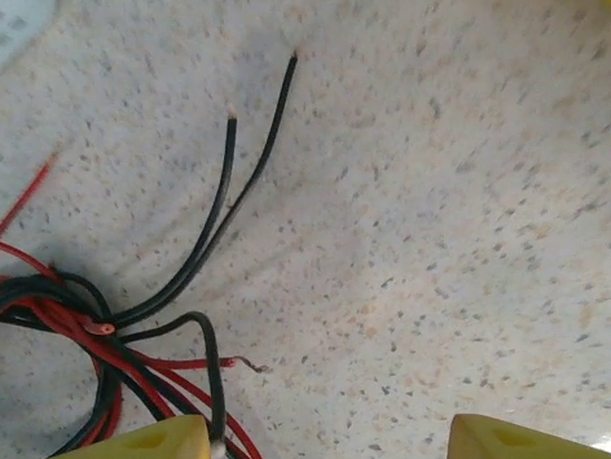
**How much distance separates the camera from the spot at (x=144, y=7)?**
23.6 centimeters

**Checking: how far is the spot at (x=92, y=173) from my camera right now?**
24.0 centimeters

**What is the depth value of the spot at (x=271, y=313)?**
20.8 centimeters

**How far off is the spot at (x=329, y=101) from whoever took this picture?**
20.6 centimeters

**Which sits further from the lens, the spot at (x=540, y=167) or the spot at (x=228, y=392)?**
the spot at (x=228, y=392)

